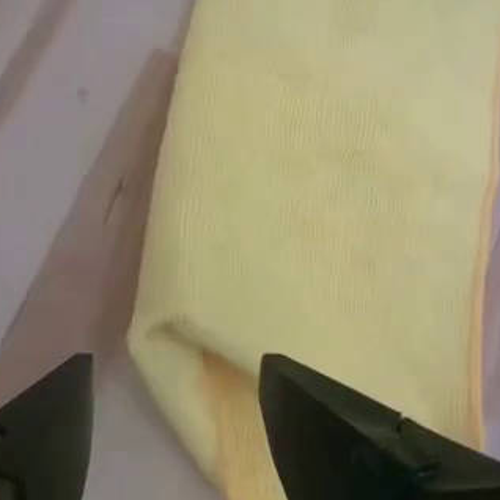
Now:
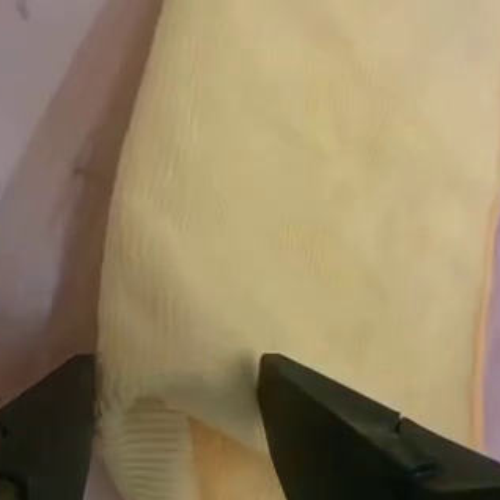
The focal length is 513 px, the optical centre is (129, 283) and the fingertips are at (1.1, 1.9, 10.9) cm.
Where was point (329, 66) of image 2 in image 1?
[307, 102]
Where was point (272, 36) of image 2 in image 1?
[258, 88]
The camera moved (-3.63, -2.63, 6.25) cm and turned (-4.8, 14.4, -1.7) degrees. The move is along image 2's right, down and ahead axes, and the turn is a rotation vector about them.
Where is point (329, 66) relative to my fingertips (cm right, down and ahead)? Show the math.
In image 1: (307, 102)
Lens distortion: small
Without the rotation = (307, 102) rotated by (4.8, -14.4, 1.7) degrees = (181, 67)
Disparity in x = 181 - 329 = -148 px
Pixels from centre = 181 - 129 = 52 px
Depth = (focal length × move right - pixels from centre × move ahead) / disparity = (513 × (-3.63) - 52 × 6.25) / (-148) = (-1862.19 - 325) / (-148) = -2187.19 / (-148) = 14.8 cm
Right of the camera = (x - centre x) × depth / focal length = (329 - 129) × 14.8 / 513 = 5.8 cm
Down from the camera = (y - centre y) × depth / focal length = (66 - 283) × 14.8 / 513 = -6.3 cm
Offset = (right, down, depth) - fingertips = (5.8, -6.3, 14.8) - (1.1, 1.9, 10.9) = (4.7, -8.2, 3.9) cm
Would closing now pinch that exact spot? no
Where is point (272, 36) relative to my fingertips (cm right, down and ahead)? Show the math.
In image 1: (258, 88)
Lens distortion: small
Without the rotation = (258, 88) rotated by (4.8, -14.4, 1.7) degrees = (135, 46)
Disparity in x = 135 - 272 = -137 px
Pixels from centre = 135 - 129 = 6 px
Depth = (focal length × move right - pixels from centre × move ahead) / disparity = (513 × (-3.63) - 6 × 6.25) / (-137) = (-1862.19 - 37.5) / (-137) = -1899.69 / (-137) = 13.9 cm
Right of the camera = (x - centre x) × depth / focal length = (272 - 129) × 13.9 / 513 = 3.9 cm
Down from the camera = (y - centre y) × depth / focal length = (36 - 283) × 13.9 / 513 = -6.7 cm
Offset = (right, down, depth) - fingertips = (3.9, -6.7, 13.9) - (1.1, 1.9, 10.9) = (2.8, -8.6, 3.0) cm
Would closing now pinch that exact spot? no
